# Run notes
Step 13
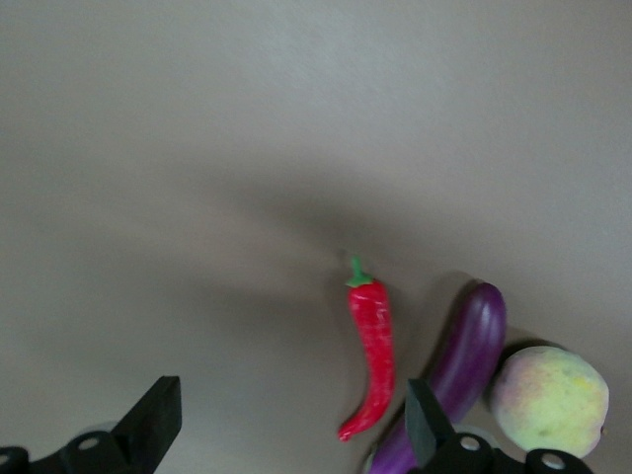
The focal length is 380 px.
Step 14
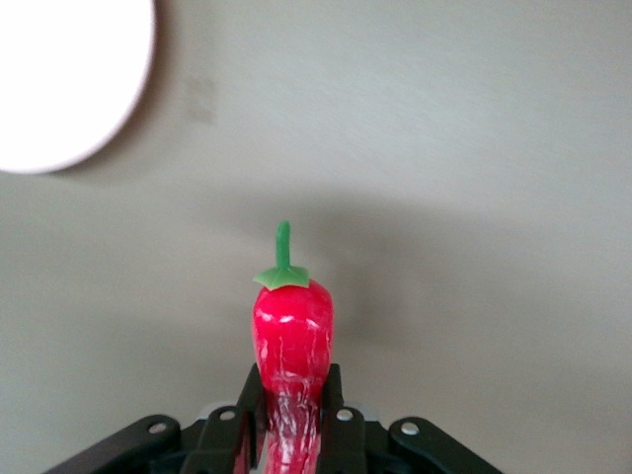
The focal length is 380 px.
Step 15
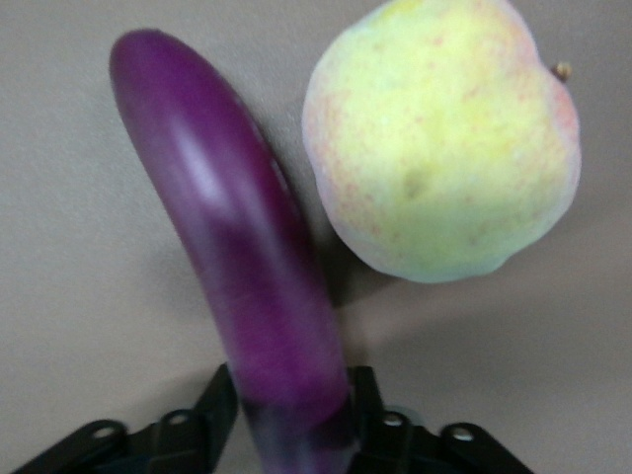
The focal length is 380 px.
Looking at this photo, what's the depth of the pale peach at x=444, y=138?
7.9 cm.
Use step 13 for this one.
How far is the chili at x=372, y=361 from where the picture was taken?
30.5 cm.
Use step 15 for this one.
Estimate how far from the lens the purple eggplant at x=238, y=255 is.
11.5 cm.
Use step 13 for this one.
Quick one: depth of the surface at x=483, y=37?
25.2 cm.
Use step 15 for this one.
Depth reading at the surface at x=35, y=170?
14.1 cm.
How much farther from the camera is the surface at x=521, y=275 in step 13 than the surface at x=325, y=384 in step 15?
17.2 cm.
